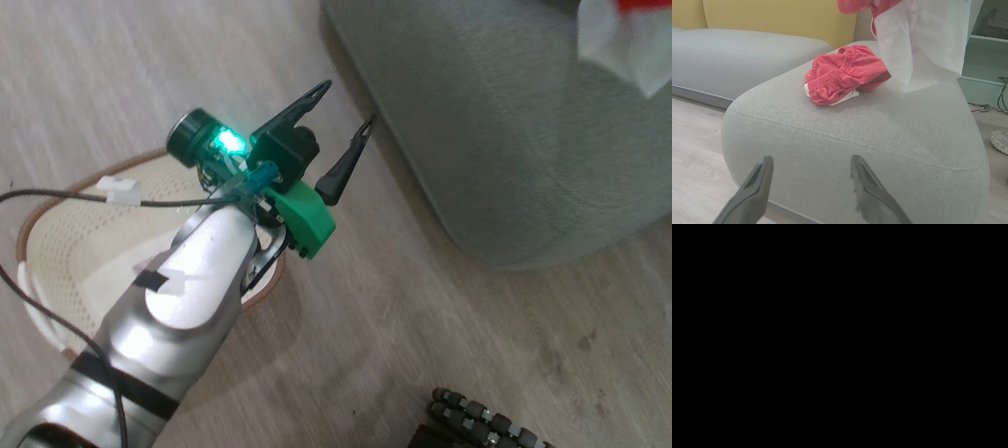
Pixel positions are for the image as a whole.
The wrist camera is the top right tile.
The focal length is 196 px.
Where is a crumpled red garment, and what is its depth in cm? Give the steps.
Location: (845, 73)
Edges: (836, 52), (853, 96)
Apparent size = √((853 − 836)² + (96 − 52)²) = 47 px
Actual size ≈ 9.8 cm
Distance from the camera = focal length × actual size / apparent size = 196 × 9.8 / 47 = 40.9 cm
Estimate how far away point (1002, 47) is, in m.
1.187
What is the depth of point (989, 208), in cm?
66.3
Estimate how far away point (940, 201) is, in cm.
32.3
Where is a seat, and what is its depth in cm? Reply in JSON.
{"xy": [843, 140], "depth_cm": 37.0}
